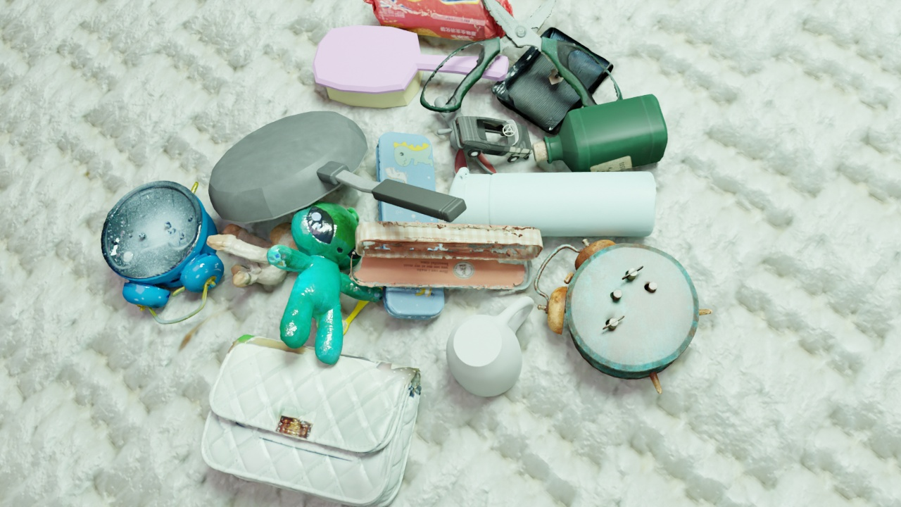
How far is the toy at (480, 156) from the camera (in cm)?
72.0
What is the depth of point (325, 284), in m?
0.606
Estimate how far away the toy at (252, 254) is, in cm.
68.4
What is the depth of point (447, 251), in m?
0.607
